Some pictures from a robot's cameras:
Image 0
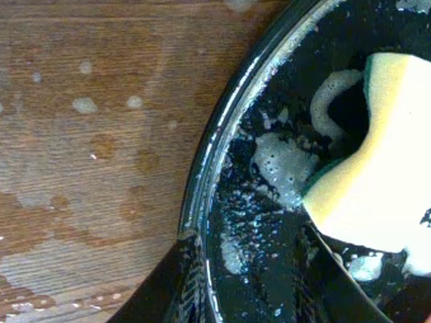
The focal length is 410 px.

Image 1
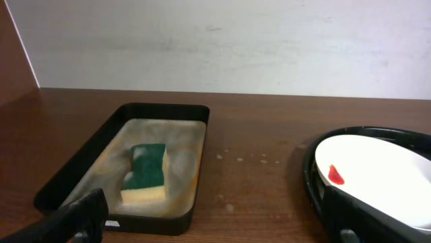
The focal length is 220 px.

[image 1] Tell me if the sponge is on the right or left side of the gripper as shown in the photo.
Left.

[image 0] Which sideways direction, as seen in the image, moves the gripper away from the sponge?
Left.

